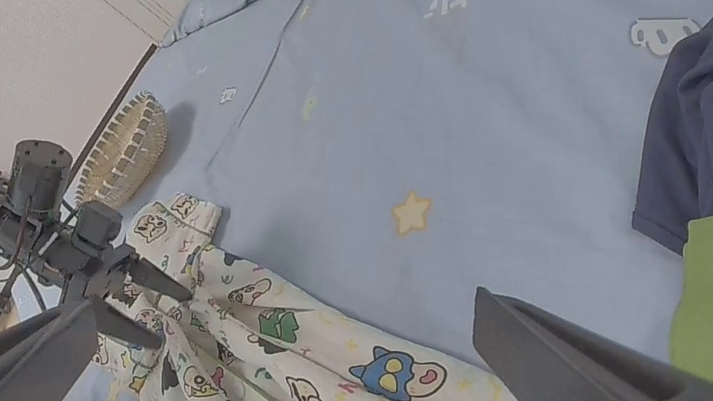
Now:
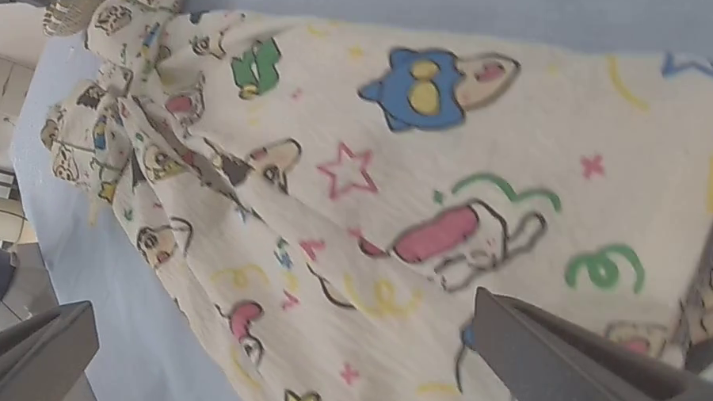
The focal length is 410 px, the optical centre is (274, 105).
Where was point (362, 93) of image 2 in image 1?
[351, 370]
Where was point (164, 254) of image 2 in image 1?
out of view
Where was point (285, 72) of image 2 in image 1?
[300, 340]
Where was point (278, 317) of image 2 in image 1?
out of view
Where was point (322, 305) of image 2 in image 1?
out of view
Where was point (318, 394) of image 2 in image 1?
out of view
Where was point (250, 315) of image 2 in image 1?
out of view
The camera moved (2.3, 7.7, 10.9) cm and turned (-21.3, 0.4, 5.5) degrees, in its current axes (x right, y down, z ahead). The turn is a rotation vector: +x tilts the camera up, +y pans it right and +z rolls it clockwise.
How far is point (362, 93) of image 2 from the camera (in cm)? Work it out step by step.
In image 1: (351, 370)
Lens distortion: too large to triangulate
Depth ≈ 17.0 cm
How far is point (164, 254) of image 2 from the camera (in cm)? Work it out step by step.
In image 1: out of view, so can't triangulate
Depth ≈ 26.1 cm
